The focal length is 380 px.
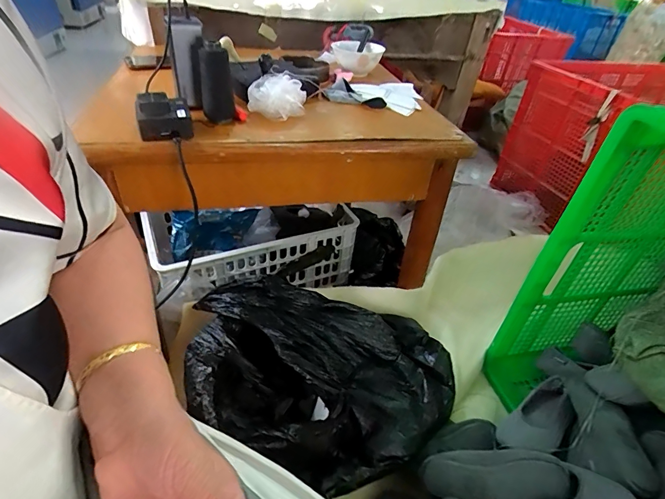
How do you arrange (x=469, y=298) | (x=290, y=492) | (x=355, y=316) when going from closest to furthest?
(x=290, y=492) → (x=355, y=316) → (x=469, y=298)

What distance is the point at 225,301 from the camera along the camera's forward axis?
720 millimetres

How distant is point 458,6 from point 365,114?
669mm

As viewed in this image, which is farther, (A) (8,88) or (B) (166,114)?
(B) (166,114)

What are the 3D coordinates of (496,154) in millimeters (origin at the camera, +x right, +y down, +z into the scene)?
(838, -484, 1955)

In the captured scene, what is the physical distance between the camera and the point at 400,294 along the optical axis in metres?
0.831

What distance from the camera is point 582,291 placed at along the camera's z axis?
32.84 inches

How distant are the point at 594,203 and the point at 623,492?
466 mm

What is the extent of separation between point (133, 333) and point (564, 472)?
0.715 metres

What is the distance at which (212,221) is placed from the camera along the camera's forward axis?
85.2 cm

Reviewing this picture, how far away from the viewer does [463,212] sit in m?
1.329

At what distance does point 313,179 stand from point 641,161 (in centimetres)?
54.1

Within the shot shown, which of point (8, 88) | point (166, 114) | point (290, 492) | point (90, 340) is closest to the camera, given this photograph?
point (8, 88)

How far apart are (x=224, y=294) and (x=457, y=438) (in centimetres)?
52.9

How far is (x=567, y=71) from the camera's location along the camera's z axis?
5.353ft

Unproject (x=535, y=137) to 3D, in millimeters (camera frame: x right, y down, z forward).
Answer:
(831, -456, 1566)

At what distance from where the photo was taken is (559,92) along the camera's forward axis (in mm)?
1487

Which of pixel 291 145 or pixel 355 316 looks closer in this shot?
pixel 291 145

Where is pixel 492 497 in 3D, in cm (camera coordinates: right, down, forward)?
(26.1, 40.4, 62.6)

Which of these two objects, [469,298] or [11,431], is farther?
[469,298]

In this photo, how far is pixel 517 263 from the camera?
117.2 cm

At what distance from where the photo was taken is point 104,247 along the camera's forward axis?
0.328 metres

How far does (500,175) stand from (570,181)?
1.176 ft
